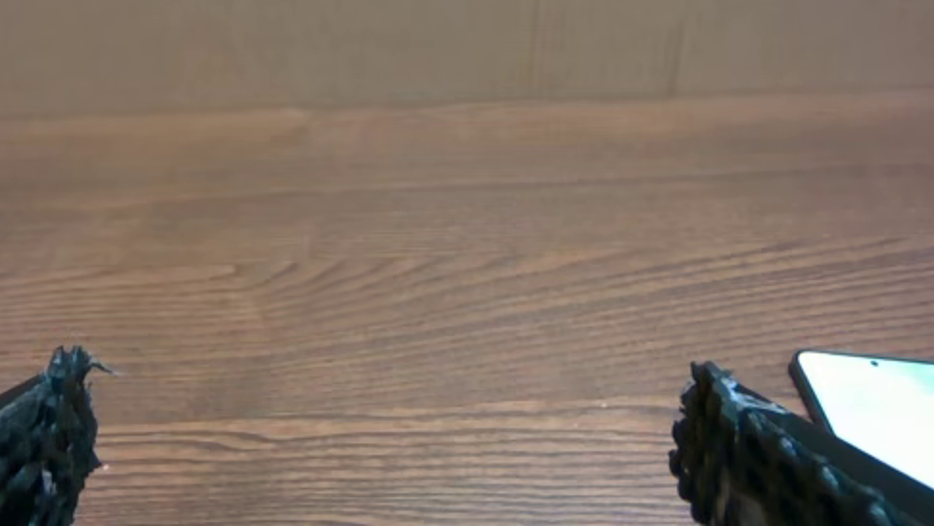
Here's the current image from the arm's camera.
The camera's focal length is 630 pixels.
Input: Find how much the phone at (902, 407) is above or below the end effector axis, per the wrist camera. Give it in mm. Return JSON. Positive means up.
Output: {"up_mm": -148}
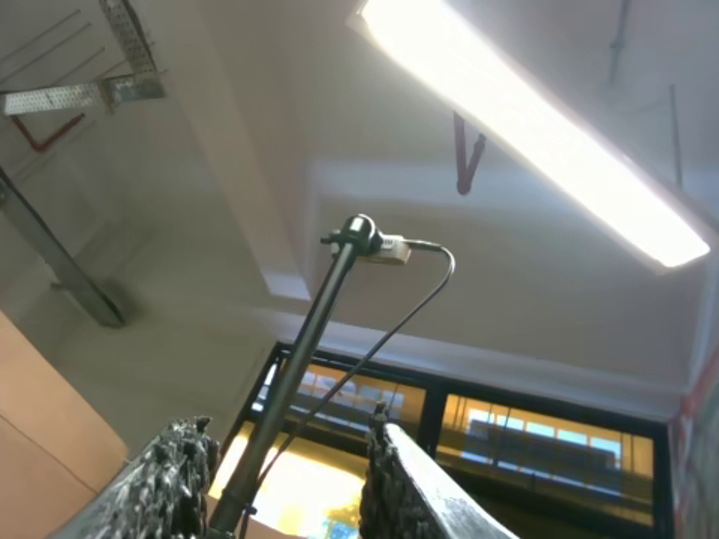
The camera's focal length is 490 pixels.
Input: Find how much the black pole at (241, 485) is above or below the end effector axis, per the wrist camera. Give it in mm. Return JSON. Count up as positive.
Output: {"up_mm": -210}
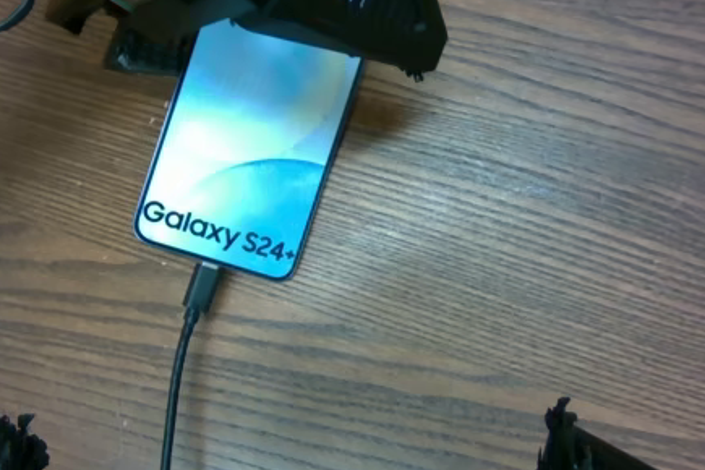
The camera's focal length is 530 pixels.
Input: Find how much the phone at (258, 112) is above or below the end effector axis, per the wrist camera. Give it in mm. Return JSON. Use signs: + is up.
Output: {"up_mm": 31}
